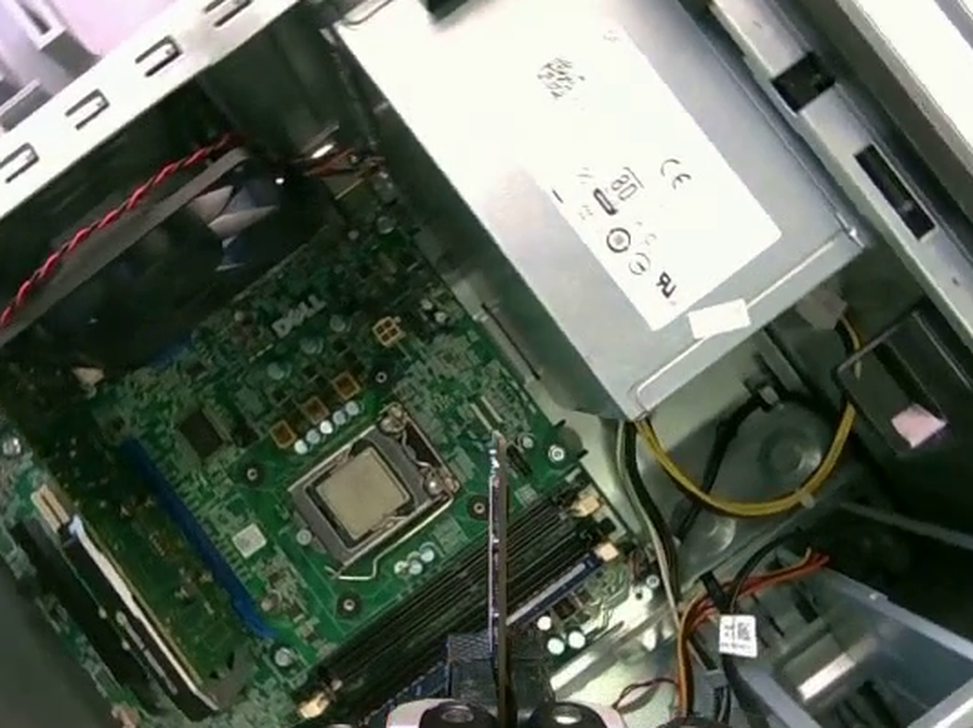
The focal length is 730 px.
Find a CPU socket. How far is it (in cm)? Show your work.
Pixel: (385, 485)
Edge pixels: (318, 536), (430, 446)
Apparent size = √((430 − 318)² + (536 − 446)²) = 144 px
Actual size ≈ 6.5 cm
Distance from the camera = focal length × actual size / apparent size = 730 × 6.5 / 144 = 33.0 cm
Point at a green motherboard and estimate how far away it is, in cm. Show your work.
Pixel: (239, 470)
Edge pixels: (46, 609), (468, 313)
Apparent size = √((468 − 46)² + (609 − 313)²) = 515 px
Actual size ≈ 24.1 cm
Distance from the camera = focal length × actual size / apparent size = 730 × 24.1 / 515 = 34.2 cm
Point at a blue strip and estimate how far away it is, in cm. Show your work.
Pixel: (133, 452)
Edge pixels: (126, 441), (268, 637)
Apparent size = √((268 − 126)² + (637 − 441)²) = 242 px
Actual size ≈ 11.1 cm
Distance from the camera = focal length × actual size / apparent size = 730 × 11.1 / 242 = 33.5 cm
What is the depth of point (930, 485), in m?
0.281
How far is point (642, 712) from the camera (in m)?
0.343
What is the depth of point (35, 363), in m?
0.219
